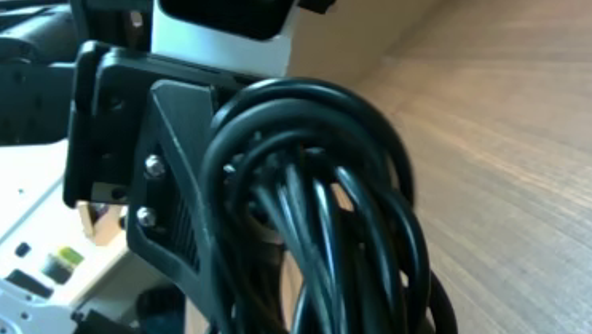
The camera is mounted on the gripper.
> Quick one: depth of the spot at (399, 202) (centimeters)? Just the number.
9.4
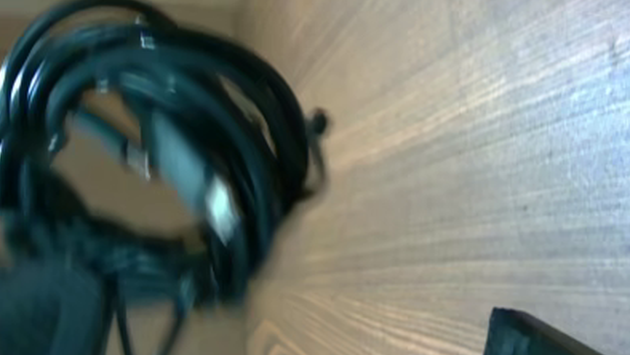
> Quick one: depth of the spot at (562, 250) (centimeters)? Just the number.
26.6
